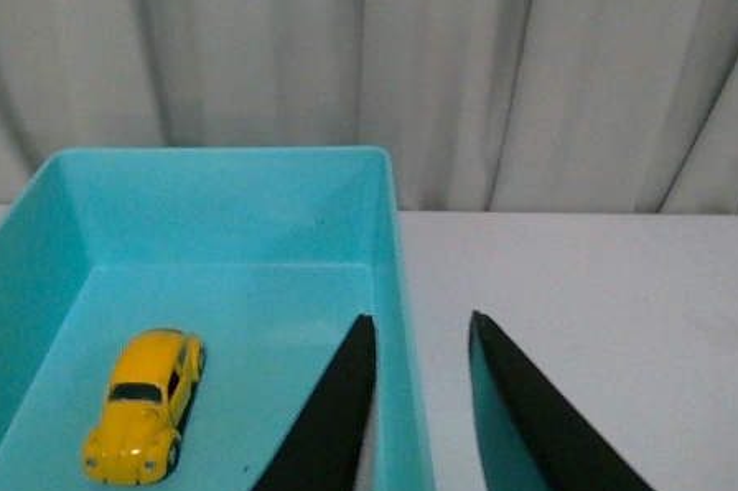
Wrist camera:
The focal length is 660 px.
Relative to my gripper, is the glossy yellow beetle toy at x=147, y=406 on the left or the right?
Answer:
Left.
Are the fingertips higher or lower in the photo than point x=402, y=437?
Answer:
Higher.
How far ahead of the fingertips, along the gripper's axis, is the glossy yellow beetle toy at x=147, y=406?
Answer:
17.4 cm.
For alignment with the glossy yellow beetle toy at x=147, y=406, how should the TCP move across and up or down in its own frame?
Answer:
Left: 12.2 cm and down: 21.9 cm.
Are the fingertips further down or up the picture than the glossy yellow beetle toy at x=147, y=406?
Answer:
Up.
